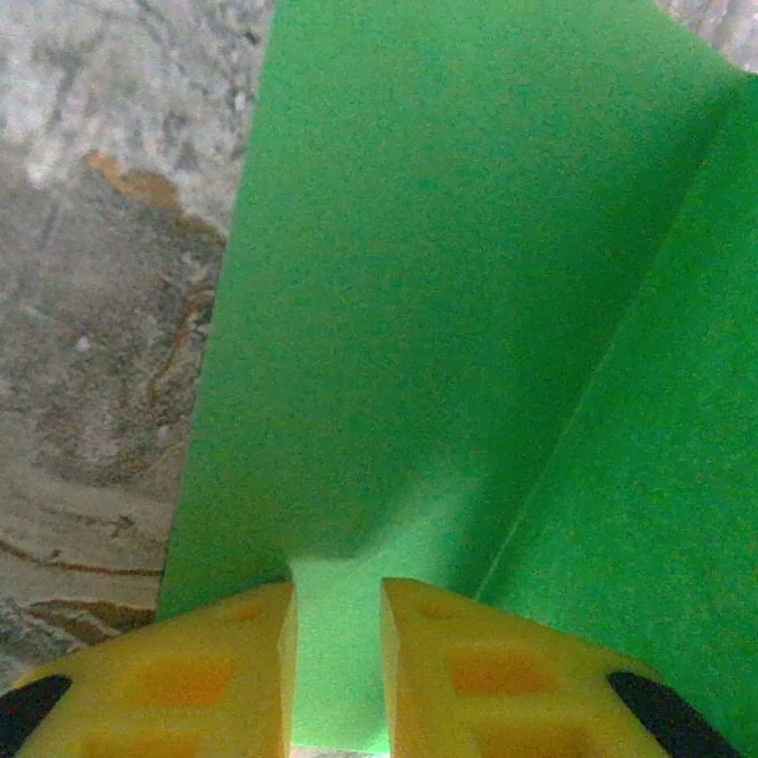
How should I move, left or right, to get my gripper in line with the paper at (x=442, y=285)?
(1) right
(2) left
1
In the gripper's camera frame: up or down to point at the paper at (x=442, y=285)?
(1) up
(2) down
1
